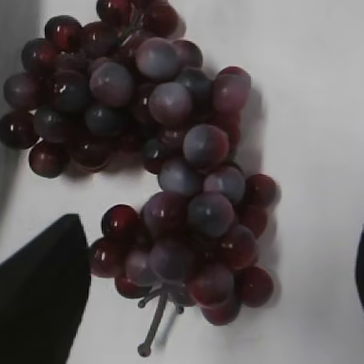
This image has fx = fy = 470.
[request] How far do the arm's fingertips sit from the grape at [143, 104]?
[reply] 10 cm
